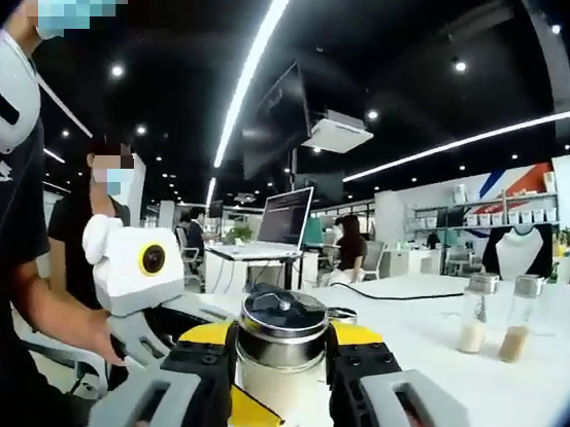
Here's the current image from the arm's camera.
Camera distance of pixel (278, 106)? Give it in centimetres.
Pixel (278, 106) sits about 81.4 cm away.
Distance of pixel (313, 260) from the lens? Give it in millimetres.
About 2217 mm.
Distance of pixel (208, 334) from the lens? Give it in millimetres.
That's 82 mm.
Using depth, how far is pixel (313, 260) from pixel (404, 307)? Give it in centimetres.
It's about 177.4 cm.
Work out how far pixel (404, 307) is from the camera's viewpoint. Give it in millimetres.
I'd estimate 462 mm.
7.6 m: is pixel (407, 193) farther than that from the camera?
no
